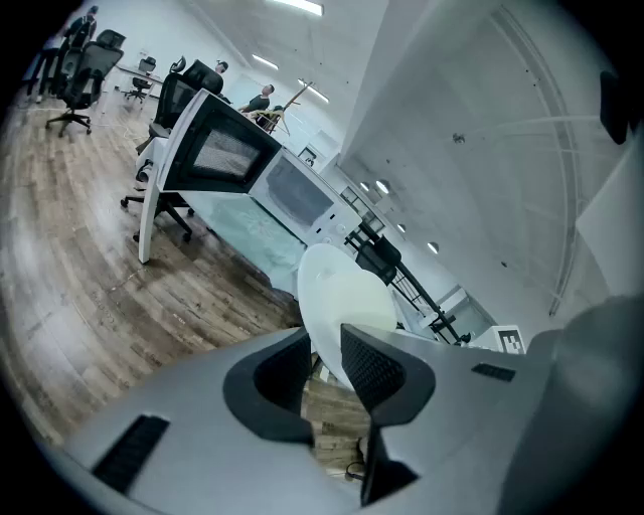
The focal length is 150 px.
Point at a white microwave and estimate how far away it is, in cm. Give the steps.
Location: (289, 190)
Edge pixels: (285, 225), (325, 181)
Size in the image = √((325 - 285)² + (225 - 181)²) = 59 px
Actual size ≈ 23.7 cm
Distance = focal length × actual size / size in the image = 150 × 23.7 / 59 = 60.3 cm
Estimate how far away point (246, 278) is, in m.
1.191
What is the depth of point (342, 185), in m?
5.976
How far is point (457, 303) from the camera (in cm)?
452.8
